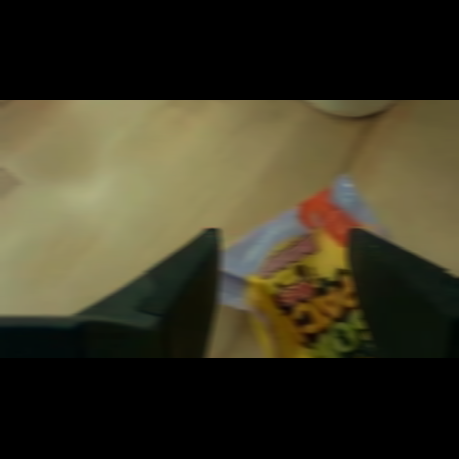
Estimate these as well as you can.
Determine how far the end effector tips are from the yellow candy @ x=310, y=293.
2.2 centimetres.
